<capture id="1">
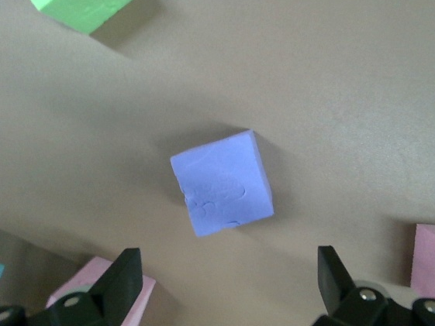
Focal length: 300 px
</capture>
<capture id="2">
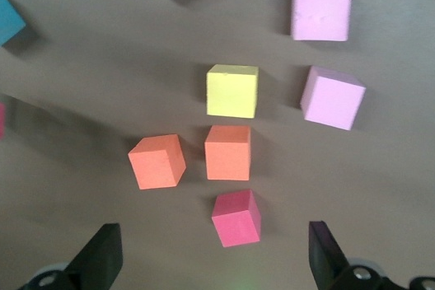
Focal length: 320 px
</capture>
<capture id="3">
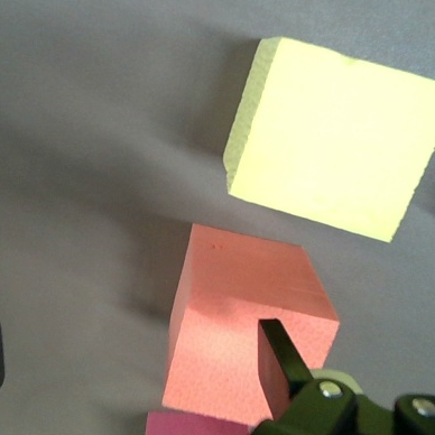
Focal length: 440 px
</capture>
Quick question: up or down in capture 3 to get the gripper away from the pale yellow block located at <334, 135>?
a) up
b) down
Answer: b
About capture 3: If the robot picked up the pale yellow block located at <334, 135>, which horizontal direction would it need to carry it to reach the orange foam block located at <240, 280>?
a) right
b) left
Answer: b
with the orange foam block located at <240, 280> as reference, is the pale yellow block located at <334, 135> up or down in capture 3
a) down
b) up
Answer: b
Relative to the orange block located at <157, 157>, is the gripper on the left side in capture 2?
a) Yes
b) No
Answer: b
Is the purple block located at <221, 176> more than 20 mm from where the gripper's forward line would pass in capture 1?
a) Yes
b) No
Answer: a
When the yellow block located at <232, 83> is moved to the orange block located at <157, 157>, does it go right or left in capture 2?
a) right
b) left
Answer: b
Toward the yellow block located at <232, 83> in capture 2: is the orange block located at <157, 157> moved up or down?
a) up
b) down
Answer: a
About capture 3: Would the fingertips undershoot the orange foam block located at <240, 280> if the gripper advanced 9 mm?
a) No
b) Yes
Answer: b
